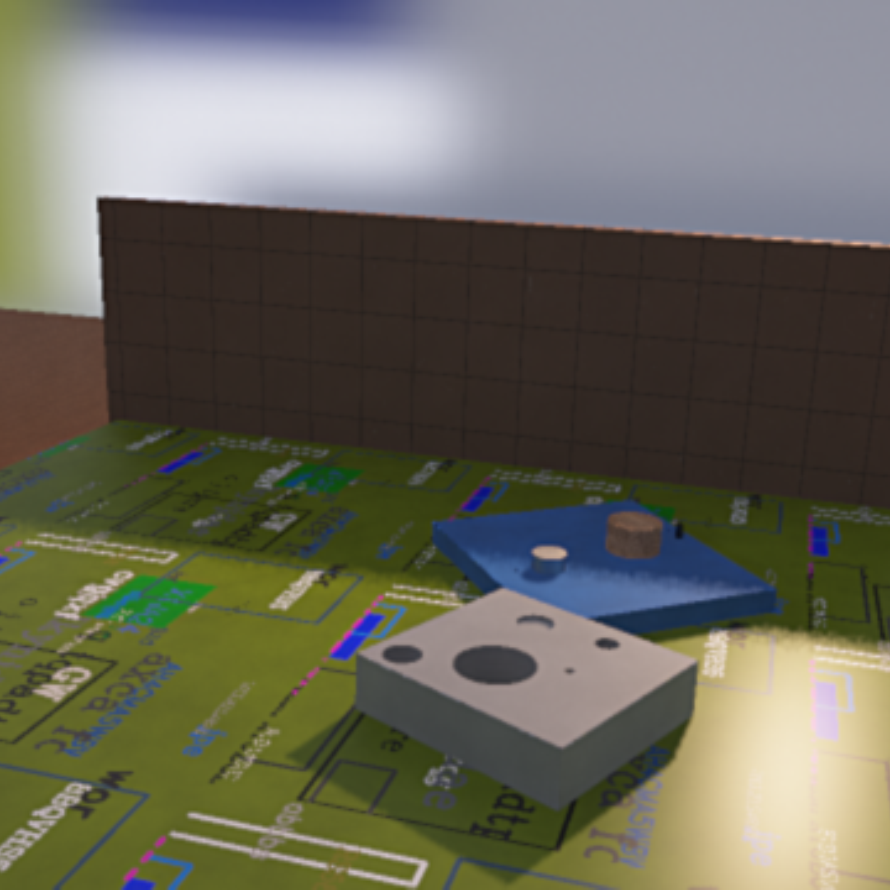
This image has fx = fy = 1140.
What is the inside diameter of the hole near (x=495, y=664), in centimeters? 5.3
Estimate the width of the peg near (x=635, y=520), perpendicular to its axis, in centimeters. 4.5
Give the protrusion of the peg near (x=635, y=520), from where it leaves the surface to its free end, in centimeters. 2.5
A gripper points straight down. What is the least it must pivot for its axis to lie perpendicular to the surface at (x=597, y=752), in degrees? 90
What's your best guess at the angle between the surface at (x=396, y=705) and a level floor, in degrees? 90
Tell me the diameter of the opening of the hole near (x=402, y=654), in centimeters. 2.6
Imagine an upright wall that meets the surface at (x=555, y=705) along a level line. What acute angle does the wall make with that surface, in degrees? 90
